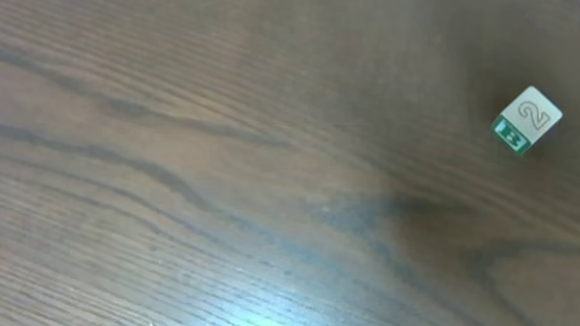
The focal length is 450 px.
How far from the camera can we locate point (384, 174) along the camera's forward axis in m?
0.323

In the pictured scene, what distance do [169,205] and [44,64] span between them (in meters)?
0.162

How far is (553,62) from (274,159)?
0.222 m

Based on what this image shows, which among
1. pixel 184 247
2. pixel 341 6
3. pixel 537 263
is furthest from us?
pixel 341 6

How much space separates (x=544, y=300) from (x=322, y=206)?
0.167 m

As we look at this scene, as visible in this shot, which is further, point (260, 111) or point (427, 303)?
point (260, 111)

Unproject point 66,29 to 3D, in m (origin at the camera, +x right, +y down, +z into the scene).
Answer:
(-0.182, -0.109, 0.396)

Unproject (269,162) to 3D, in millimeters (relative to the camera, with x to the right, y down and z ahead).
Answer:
(-14, 0, 339)

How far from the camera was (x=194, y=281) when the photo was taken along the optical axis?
0.327 m

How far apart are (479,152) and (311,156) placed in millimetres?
123

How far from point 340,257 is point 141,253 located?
146mm

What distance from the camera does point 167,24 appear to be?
38.3cm

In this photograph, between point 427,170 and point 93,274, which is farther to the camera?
point 93,274

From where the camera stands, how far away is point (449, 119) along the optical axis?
325 millimetres

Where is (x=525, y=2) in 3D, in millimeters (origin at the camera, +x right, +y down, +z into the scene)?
(183, -125, 338)

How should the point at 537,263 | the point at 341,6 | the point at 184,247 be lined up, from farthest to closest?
the point at 341,6 > the point at 184,247 > the point at 537,263

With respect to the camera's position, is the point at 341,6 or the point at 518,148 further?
the point at 341,6

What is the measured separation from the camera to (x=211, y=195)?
34.1cm

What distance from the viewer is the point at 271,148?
34.2 cm

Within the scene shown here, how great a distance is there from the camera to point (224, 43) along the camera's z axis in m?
0.370

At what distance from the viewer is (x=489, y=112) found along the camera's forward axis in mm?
321

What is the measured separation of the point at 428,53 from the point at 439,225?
133mm

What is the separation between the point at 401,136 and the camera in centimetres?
32.8
